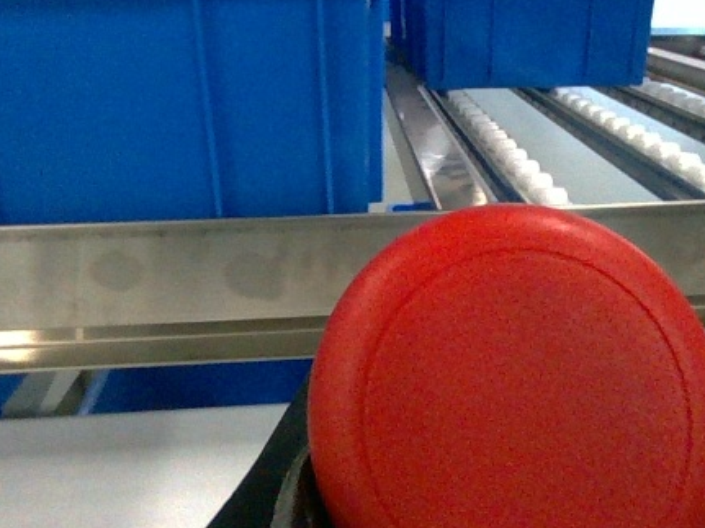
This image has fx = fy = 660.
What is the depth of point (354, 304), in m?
0.07
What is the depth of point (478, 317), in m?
0.07
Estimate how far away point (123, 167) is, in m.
0.38
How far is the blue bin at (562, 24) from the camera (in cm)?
88.2
